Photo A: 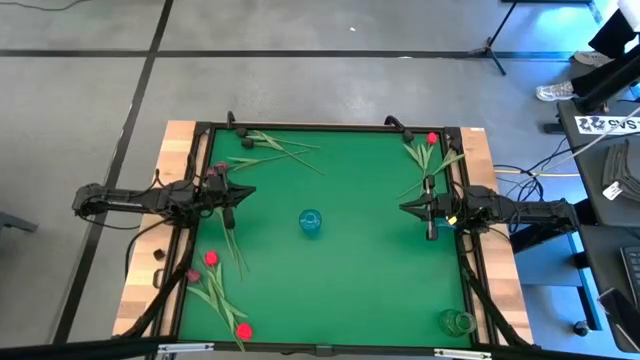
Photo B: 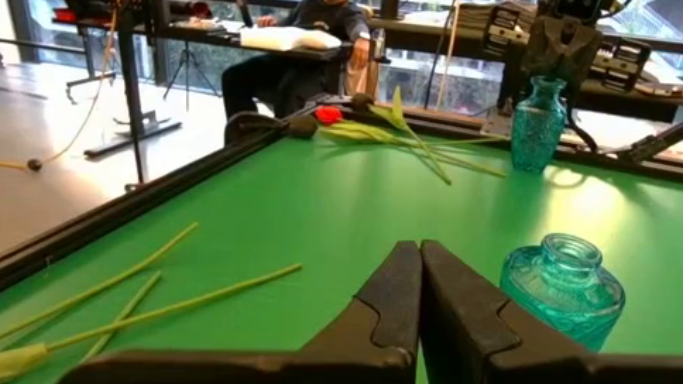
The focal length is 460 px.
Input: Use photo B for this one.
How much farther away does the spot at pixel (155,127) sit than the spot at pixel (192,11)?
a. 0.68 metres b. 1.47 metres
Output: a
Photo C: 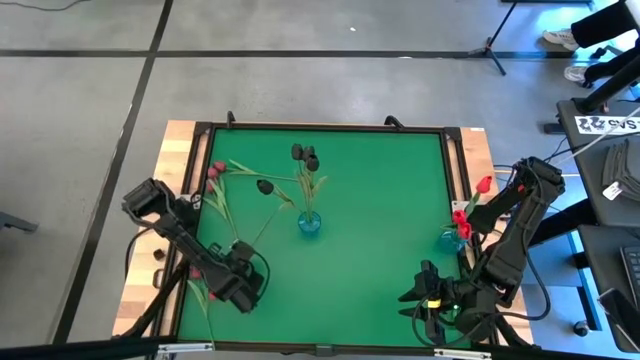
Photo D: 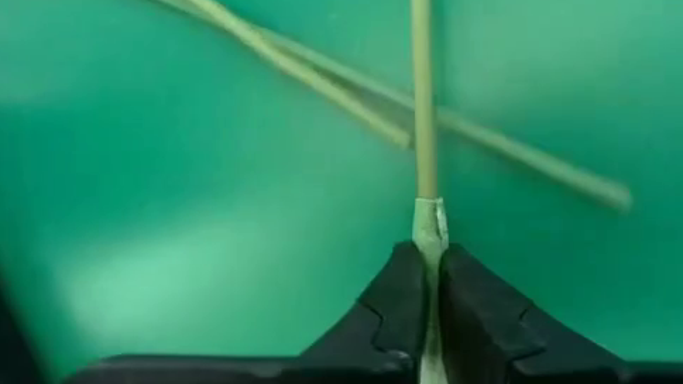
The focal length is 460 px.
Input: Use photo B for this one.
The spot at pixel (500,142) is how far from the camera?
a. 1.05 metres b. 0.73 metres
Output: b
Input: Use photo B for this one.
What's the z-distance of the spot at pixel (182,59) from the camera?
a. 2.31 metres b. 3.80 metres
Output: b
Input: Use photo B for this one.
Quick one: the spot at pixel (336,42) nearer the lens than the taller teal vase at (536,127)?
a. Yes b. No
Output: b
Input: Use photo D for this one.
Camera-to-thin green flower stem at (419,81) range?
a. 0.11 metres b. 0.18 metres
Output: a
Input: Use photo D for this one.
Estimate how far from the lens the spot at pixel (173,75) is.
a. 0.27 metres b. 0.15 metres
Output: b
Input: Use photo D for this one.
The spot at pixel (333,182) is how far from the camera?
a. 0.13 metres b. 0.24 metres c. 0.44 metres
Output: a
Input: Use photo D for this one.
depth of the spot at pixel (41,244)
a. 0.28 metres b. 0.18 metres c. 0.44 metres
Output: b
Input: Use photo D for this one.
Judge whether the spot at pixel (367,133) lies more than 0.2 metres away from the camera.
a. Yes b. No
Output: b
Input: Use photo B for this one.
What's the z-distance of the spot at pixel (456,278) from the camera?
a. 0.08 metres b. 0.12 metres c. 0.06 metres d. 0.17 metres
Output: a
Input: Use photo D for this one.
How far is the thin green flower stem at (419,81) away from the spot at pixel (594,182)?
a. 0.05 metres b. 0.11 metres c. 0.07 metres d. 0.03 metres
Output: a
